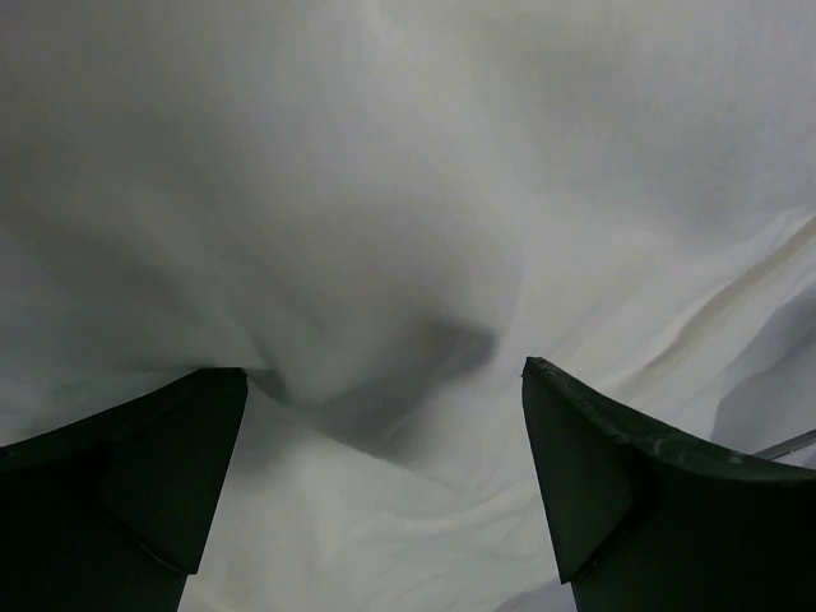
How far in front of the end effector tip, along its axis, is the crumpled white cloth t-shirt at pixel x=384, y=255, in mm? 23 millimeters along the approach axis.
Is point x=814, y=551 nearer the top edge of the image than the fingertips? No.
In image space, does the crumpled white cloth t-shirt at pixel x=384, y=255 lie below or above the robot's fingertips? In the shot, the crumpled white cloth t-shirt at pixel x=384, y=255 is above the robot's fingertips.
